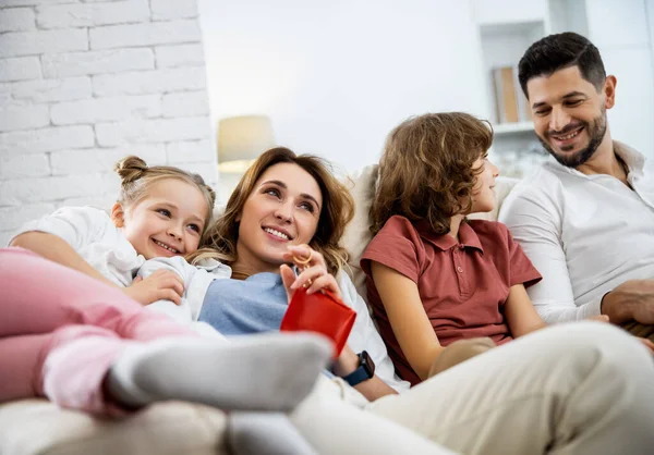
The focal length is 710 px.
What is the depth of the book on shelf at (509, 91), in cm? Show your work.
Endpoints: (507, 65), (513, 123)
True size: about 35.2 cm
Size in pixels = sqrt((513 - 507)^2 + (123 - 65)^2) = 58 px
Depth = focal length * true size / size in pixels = 710 * 35.2 / 58 = 430.9 cm
